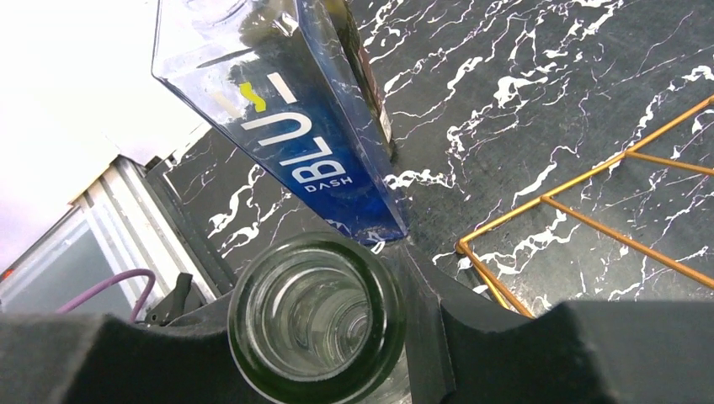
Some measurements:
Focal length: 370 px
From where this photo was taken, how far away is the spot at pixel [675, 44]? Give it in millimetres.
361 millimetres
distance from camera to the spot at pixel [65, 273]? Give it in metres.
0.468 metres
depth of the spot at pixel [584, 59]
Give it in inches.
15.0 inches
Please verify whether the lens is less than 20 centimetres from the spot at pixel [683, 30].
no
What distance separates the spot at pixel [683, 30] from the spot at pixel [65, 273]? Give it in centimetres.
76.2 centimetres
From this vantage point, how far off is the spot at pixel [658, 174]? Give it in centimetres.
32.7 centimetres
